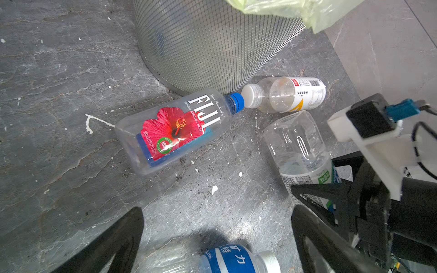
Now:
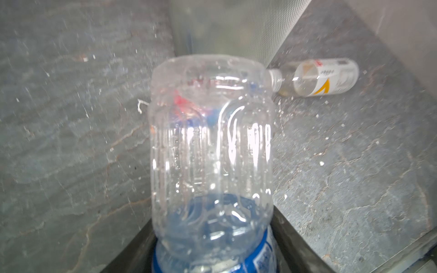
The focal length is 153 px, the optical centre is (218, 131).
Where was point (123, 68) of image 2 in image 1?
[59, 64]
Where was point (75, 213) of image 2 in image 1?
out of view
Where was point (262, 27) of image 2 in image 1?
[254, 49]
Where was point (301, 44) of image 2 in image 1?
hidden
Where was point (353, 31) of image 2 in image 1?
[317, 42]
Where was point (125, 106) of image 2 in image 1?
[65, 124]
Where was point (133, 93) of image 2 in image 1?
[78, 103]
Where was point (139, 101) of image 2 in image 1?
[88, 116]
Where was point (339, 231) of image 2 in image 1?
hidden
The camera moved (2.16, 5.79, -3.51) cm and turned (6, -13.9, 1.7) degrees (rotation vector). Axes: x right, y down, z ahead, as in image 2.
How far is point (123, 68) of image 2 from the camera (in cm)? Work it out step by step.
Same point in image 1: (59, 64)
Lens distortion: small, but non-square pixels can throw off triangulation
Depth ≈ 28.8 cm
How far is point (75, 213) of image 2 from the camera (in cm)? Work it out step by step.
Same point in image 1: out of view, so can't triangulate
Depth ≈ 19.0 cm
